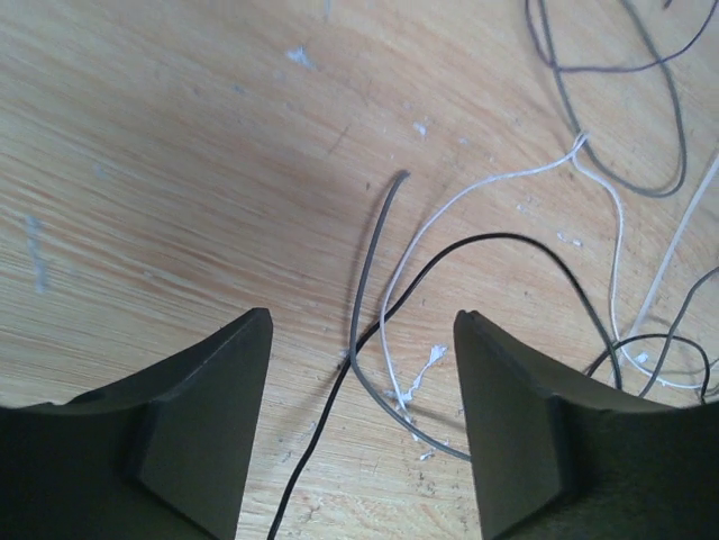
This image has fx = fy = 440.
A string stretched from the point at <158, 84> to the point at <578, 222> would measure 9.5 inches.
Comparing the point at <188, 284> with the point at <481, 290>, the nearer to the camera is the point at <188, 284>.
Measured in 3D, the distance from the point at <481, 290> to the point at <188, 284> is 5.8 inches.
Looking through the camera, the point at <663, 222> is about 12.6 inches away.
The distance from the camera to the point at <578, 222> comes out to 10.8 inches.
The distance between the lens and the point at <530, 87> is 10.0 inches.
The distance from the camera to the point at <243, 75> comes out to 7.0 inches.
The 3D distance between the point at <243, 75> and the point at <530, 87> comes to 6.6 inches.
